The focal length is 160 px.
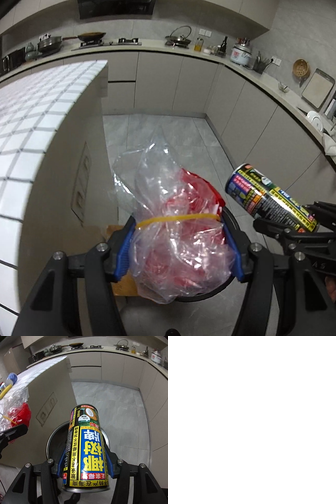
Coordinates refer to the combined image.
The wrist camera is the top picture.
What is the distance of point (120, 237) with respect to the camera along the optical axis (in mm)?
81

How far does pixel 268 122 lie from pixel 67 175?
1.14 metres

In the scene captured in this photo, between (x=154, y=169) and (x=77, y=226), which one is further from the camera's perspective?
(x=77, y=226)

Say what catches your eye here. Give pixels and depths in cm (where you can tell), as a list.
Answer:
- can (270, 198): 14.9 cm
- cardboard box (121, 282)
- clear plastic bag (180, 233)
- white tiled counter (25, 134)
- round black trash bin (230, 225)

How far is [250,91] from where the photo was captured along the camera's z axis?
1.03m

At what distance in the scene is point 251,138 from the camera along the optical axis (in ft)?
3.62

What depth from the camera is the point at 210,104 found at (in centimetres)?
170.9

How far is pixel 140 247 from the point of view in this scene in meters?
0.07

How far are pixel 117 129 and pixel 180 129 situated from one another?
664mm

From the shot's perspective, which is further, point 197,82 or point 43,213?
point 197,82

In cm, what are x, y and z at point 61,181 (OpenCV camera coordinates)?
(-16.0, 1.9, 19.8)

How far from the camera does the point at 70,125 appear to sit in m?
0.20

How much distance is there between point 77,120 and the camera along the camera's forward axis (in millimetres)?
241

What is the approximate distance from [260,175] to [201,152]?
1331mm

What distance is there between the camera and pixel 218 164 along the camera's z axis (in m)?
1.43

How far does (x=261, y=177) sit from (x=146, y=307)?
2.958 feet

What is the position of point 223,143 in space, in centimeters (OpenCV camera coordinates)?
(56.2, -24.9, 153.4)

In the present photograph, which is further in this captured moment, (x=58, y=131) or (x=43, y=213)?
(x=58, y=131)
